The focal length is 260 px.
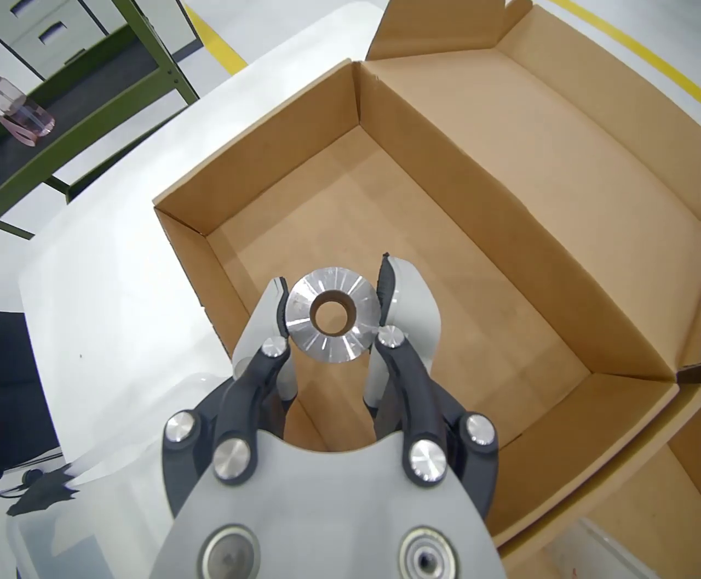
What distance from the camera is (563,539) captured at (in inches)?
6.37

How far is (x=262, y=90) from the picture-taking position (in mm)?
309

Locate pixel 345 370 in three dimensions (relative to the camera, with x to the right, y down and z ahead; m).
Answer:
(0.004, 0.077, 0.216)

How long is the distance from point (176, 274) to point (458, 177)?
0.281 m

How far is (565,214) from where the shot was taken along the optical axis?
0.159m

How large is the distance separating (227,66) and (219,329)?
62.31 inches

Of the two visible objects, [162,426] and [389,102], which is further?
[162,426]

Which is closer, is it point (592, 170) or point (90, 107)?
point (592, 170)

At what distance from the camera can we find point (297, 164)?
0.878ft

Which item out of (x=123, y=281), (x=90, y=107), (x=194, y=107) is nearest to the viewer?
(x=123, y=281)

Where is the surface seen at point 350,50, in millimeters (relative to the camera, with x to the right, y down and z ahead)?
(13, -270, 298)

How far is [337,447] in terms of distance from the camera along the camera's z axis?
0.203 metres

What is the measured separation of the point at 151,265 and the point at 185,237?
0.289ft

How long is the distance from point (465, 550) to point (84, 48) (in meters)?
1.972

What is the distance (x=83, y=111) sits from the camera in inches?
25.99

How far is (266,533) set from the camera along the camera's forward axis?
46 mm

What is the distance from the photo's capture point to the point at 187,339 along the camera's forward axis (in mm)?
252

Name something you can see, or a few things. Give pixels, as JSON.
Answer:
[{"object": "metal ring", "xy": [300, 323]}]
